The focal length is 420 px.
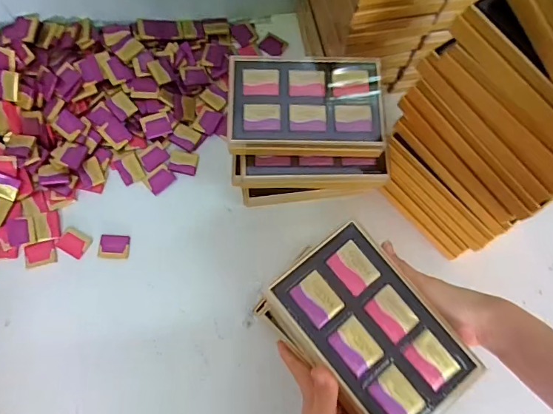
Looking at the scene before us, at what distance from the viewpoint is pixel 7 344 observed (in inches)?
20.70

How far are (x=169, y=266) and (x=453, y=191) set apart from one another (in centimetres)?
37.1

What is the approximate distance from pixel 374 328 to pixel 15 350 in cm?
46.3

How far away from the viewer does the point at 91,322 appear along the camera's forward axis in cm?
54.0

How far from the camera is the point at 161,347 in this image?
537 millimetres

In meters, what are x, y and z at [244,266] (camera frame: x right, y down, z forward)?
(-0.044, 0.081, 0.565)

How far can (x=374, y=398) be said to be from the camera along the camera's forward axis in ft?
1.11

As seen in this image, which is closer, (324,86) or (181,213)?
(324,86)

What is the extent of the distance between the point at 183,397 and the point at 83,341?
0.15m

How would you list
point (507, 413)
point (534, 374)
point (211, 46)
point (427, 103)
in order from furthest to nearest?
point (211, 46) → point (507, 413) → point (427, 103) → point (534, 374)

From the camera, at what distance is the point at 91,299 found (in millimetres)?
546

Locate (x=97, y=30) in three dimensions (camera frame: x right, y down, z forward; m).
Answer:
(-0.266, -0.262, 0.603)

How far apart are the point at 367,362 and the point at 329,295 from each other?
6.1 centimetres

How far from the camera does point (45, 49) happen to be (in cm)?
57.1

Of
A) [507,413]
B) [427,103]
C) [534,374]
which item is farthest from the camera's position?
[507,413]

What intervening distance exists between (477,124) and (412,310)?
18.1cm

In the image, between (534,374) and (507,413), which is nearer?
(534,374)

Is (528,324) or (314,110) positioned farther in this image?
(314,110)

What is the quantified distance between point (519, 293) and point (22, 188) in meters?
0.70

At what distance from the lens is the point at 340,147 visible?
1.504 feet

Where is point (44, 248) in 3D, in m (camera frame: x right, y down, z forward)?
(-0.321, 0.057, 0.559)

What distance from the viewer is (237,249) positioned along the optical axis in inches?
22.46

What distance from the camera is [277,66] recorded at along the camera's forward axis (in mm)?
464
